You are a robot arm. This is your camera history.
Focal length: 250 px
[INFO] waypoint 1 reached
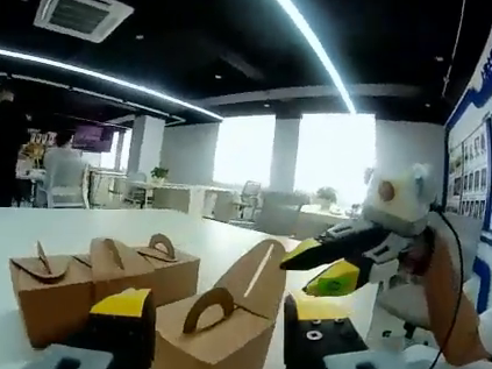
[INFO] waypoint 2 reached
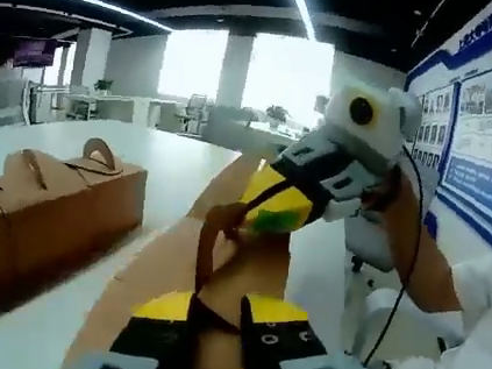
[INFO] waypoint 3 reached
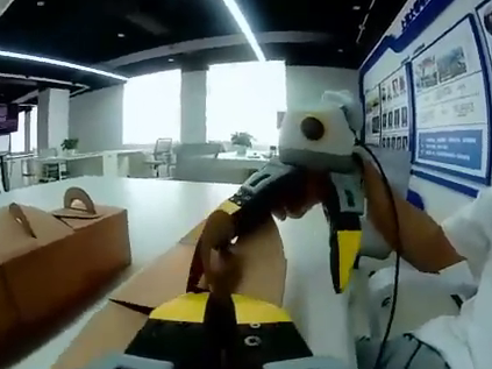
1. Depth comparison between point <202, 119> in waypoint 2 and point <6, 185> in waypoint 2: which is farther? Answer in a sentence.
Point <202, 119> in waypoint 2 is the farther one.
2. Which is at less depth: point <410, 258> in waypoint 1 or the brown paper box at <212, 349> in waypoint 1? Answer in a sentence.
The nearer one is the brown paper box at <212, 349> in waypoint 1.
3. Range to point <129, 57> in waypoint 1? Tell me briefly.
9.5 feet from the camera.
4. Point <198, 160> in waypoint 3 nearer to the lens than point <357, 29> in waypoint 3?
Yes
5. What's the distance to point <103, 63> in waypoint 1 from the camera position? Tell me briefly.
Around 9.6 feet.
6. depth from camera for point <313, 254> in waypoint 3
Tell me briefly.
Depth: 1.2 feet.
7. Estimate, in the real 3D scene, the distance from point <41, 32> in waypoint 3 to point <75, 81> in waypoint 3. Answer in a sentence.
That's roughly 8.0 feet.
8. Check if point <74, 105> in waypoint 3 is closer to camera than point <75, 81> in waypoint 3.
No
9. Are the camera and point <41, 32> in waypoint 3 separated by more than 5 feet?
Yes
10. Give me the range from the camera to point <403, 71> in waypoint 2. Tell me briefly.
11.3 feet from the camera.
